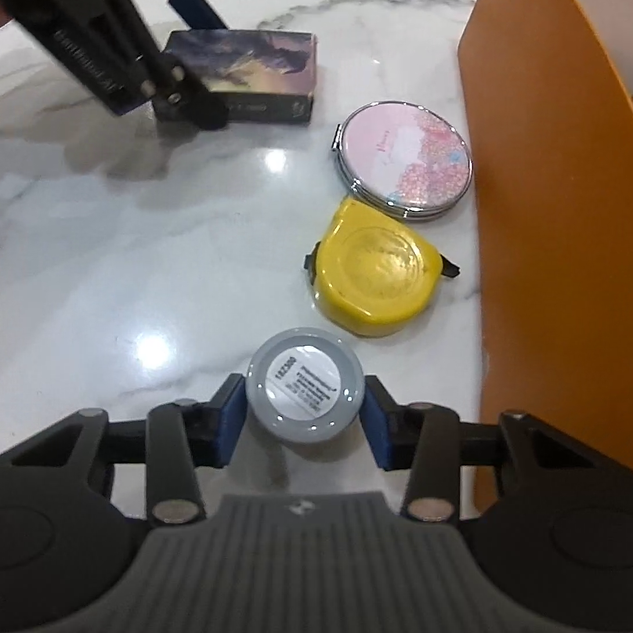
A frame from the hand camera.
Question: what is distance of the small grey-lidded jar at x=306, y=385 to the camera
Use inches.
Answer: 4.8 in

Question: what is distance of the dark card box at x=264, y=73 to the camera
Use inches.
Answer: 8.3 in

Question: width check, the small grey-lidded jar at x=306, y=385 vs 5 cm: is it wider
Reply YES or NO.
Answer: NO

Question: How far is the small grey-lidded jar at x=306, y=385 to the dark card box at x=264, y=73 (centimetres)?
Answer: 16.7 cm

